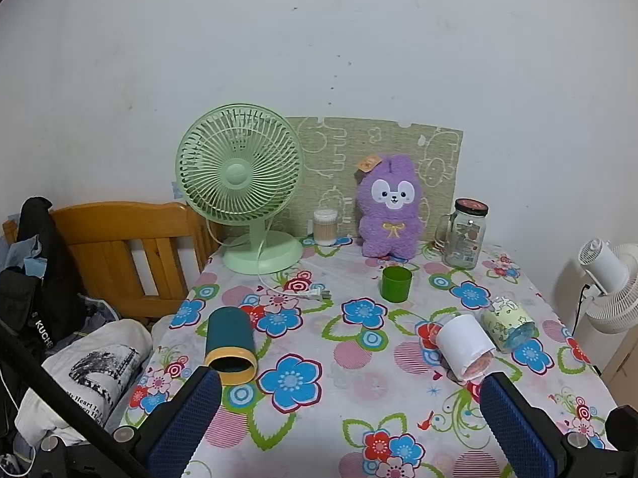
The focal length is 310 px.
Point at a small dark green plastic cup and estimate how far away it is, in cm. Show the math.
Location: (395, 284)
Edge pixels: (391, 302), (399, 265)
Size in the image = √((399 − 391)² + (302 − 265)²) = 38 px
True size ≈ 6.9 cm
Depth = focal length × true size ÷ size in the image = 310 × 6.9 ÷ 38 = 56.3 cm
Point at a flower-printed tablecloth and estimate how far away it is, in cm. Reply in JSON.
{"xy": [326, 433], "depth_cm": 32.1}
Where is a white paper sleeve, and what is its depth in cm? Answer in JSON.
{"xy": [464, 347], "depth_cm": 36.9}
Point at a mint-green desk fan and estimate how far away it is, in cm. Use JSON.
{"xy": [241, 181], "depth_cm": 45.2}
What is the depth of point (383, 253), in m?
0.662
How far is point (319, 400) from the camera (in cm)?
36.0
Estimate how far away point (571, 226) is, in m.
0.754
